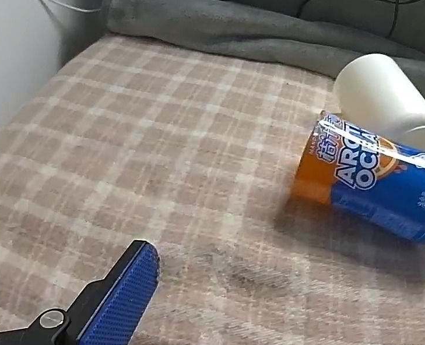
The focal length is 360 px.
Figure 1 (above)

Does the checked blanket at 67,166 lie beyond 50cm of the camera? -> No
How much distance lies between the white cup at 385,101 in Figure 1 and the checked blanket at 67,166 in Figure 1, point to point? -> Around 25.8cm
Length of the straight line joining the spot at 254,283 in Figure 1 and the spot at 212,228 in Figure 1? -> Around 4.8cm
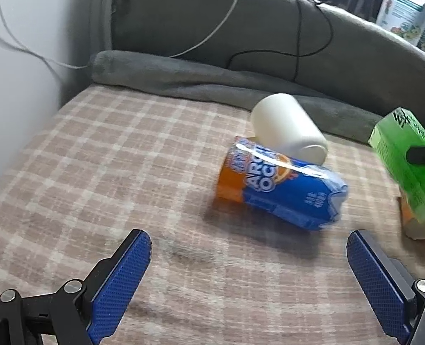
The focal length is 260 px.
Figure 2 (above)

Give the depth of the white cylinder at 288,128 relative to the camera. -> Around 28.5cm
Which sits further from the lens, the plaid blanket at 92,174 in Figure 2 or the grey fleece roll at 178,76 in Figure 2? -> The grey fleece roll
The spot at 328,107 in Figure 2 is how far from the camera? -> Around 39.3cm
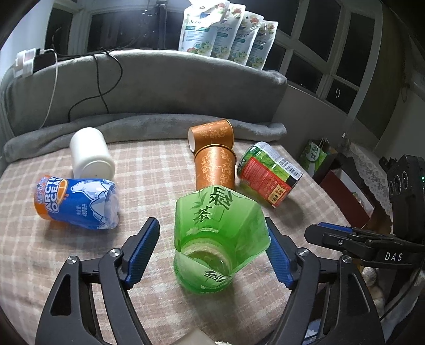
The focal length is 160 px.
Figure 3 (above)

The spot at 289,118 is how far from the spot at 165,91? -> Around 43.4cm
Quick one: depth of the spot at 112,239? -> Around 17.4cm
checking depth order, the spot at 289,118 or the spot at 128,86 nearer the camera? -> The spot at 128,86
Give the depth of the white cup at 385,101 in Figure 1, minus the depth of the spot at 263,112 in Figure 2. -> -5.7cm
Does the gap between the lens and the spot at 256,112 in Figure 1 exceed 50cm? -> No
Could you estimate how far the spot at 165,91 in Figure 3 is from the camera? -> Around 32.6cm
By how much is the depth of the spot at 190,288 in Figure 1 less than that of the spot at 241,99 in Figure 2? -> 19.8cm
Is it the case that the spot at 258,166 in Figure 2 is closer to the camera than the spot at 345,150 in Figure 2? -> Yes
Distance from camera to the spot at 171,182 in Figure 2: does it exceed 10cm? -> Yes
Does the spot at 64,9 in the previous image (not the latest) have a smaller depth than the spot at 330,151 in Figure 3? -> Yes
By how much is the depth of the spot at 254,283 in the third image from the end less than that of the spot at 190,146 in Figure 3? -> 14.5cm
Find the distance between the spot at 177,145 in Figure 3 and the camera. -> Around 35.8cm
